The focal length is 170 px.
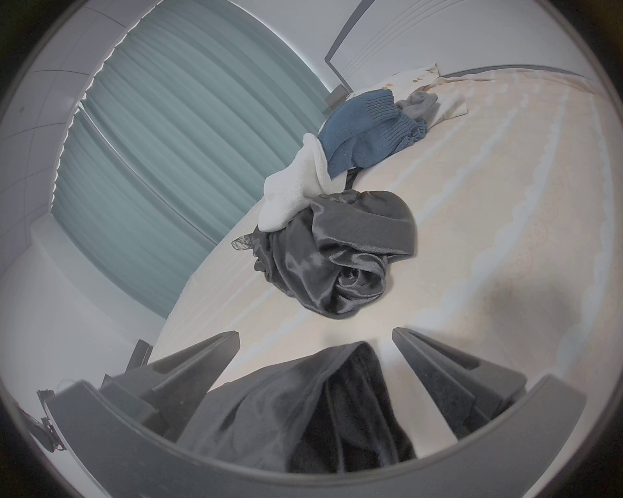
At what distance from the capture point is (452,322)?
77mm

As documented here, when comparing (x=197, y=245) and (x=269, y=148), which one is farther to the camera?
(x=197, y=245)

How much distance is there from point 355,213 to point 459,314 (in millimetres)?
110

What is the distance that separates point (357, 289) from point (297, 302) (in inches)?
3.25

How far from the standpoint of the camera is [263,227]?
257mm

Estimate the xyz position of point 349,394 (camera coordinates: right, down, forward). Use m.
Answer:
(0.022, 0.081, 0.075)

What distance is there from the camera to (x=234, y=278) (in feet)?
1.287

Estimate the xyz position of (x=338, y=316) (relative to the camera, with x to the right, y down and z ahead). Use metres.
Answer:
(0.022, 0.054, 0.128)

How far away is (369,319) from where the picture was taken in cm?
11.7

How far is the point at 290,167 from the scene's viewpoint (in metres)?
0.226

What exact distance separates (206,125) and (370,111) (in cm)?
146.3

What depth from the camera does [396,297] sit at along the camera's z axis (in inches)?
4.47

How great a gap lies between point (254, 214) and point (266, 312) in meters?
0.696

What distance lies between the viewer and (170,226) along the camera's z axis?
1.337 metres

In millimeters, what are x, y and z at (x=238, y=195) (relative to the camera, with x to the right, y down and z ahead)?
(-639, -472, 1377)

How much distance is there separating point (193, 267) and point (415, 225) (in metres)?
2.023

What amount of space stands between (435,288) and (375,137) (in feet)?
0.838

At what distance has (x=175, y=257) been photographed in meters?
1.492

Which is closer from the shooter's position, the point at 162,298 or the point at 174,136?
the point at 174,136

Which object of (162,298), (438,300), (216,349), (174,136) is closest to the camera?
(216,349)

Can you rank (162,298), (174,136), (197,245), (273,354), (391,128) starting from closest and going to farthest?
(273,354) < (391,128) < (174,136) < (197,245) < (162,298)

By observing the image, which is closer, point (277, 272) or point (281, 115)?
point (277, 272)

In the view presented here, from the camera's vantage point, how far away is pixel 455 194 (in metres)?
0.124
